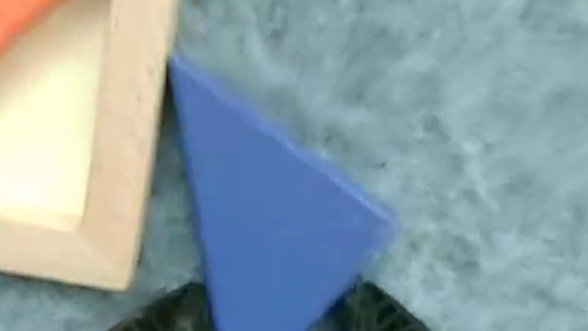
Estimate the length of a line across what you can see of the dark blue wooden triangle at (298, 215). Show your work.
True size ≈ 2.9 cm
Endpoints: (199, 233), (373, 203)
Size in pixels = √((373 - 199)² + (233 - 203)²) = 177 px
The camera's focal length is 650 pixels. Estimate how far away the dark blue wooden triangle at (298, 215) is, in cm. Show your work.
Distance = focal length × true size / size in pixels = 650 × 2.9 / 177 = 10.6 cm
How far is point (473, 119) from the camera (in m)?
0.11
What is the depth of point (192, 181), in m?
0.11
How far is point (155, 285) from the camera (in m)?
0.12
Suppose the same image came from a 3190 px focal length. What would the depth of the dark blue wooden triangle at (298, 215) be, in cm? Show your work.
Distance = focal length × true size / size in pixels = 3190 × 2.9 / 177 = 52.3 cm
